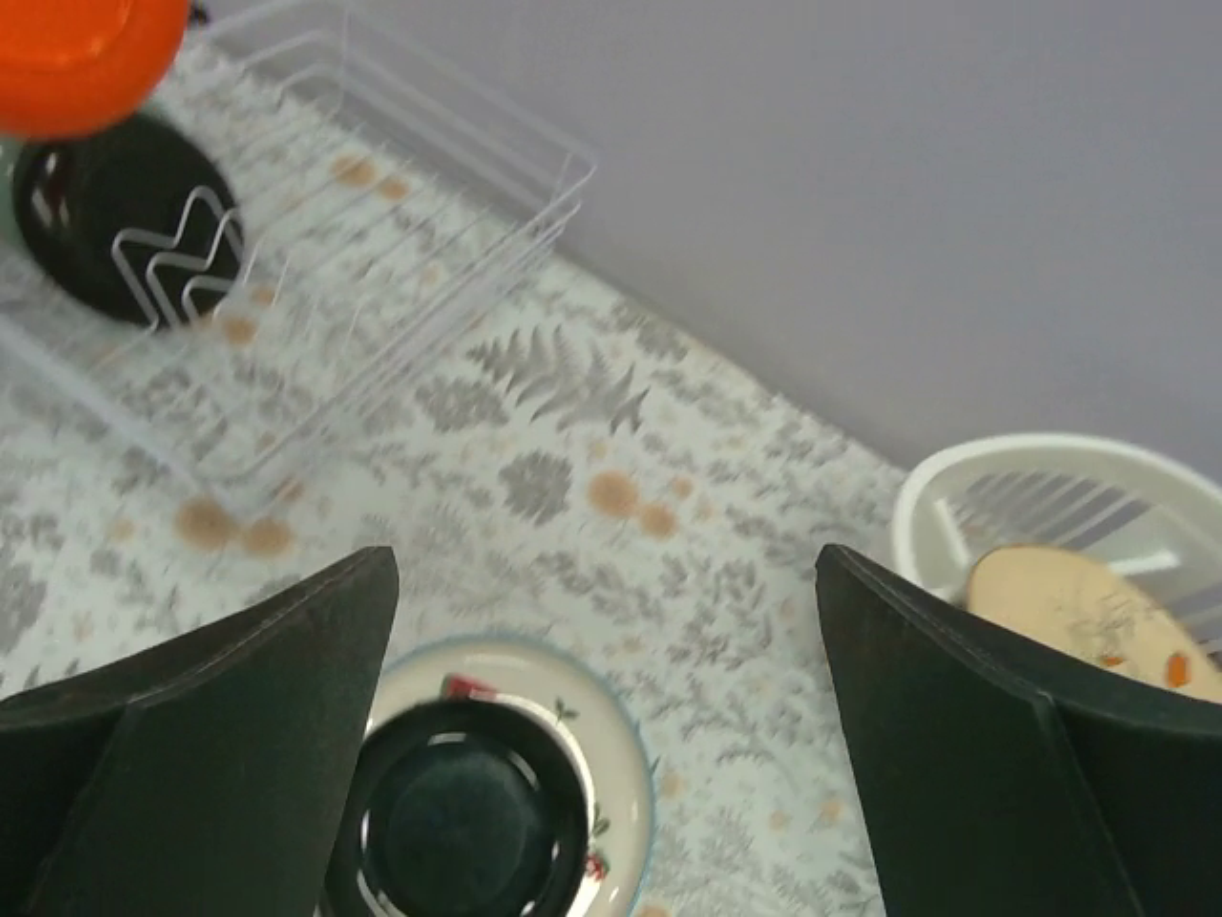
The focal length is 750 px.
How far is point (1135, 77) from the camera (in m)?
0.410
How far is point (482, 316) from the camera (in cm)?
64.0
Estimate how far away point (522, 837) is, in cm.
43.0
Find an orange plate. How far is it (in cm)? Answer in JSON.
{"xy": [83, 62], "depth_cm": 32.6}
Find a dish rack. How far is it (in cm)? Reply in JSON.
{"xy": [401, 191], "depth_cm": 68.3}
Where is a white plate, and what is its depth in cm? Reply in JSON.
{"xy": [527, 677], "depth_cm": 48.8}
